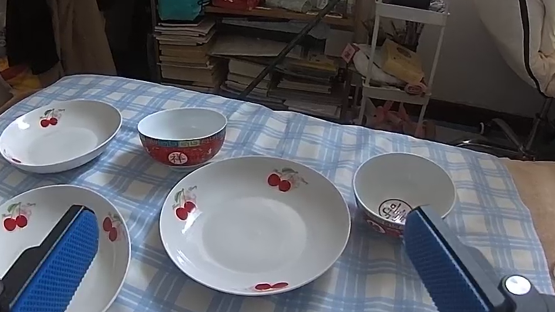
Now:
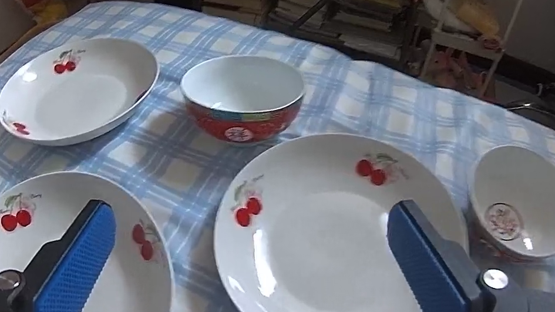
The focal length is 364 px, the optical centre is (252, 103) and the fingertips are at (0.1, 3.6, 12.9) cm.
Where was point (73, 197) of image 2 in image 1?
[60, 204]
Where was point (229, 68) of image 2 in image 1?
[172, 115]
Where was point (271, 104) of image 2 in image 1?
[200, 135]
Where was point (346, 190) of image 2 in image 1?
[260, 196]
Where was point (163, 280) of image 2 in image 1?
[123, 251]
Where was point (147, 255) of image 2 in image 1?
[113, 238]
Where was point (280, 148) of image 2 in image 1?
[209, 167]
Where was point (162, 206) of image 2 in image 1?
[125, 209]
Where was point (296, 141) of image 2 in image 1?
[221, 162]
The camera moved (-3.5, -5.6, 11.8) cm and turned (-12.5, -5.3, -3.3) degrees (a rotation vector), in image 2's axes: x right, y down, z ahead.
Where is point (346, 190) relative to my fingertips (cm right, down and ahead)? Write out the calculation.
Match in image 1: (260, 196)
Lens distortion: small
Corrected for the turn = (260, 196) rotated by (12.5, 5.3, 3.3) degrees = (290, 116)
Parallax in y = 116 - 190 = -74 px
Pixels from centre = 116 - 103 = 13 px
Depth = (focal length * move down - pixels from centre * move ahead) / parallax = (364 * (-5.6) - 13 * 11.8) / (-74) = (-2038.4 - 153.4) / (-74) = -2191.8 / (-74) = 29.6 cm
Right of the camera: about 8.0 cm
Down from the camera: about 7.4 cm
Offset = (right, down, depth) - fingertips = (8.0, 7.4, 29.6) - (0.1, 3.6, 12.9) = (7.9, 3.8, 16.7) cm
Would the fingertips close on that exact spot? no
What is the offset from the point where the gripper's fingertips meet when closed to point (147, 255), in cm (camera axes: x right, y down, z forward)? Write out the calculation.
Match in image 1: (113, 238)
Lens distortion: large, but it mostly cancels out here
Corrected for the turn = (113, 238) rotated by (12.5, 5.3, 3.3) degrees = (152, 144)
Parallax in y = 144 - 255 = -111 px
Pixels from centre = 144 - 103 = 41 px
Depth = (focal length * move down - pixels from centre * move ahead) / parallax = (364 * (-5.6) - 41 * 11.8) / (-111) = (-2038.4 - 483.8) / (-111) = -2522.2 / (-111) = 22.7 cm
Right of the camera: about -7.2 cm
Down from the camera: about 10.4 cm
Offset = (right, down, depth) - fingertips = (-7.2, 10.4, 22.7) - (0.1, 3.6, 12.9) = (-7.3, 6.8, 9.8) cm
Would the fingertips close on that exact spot? no
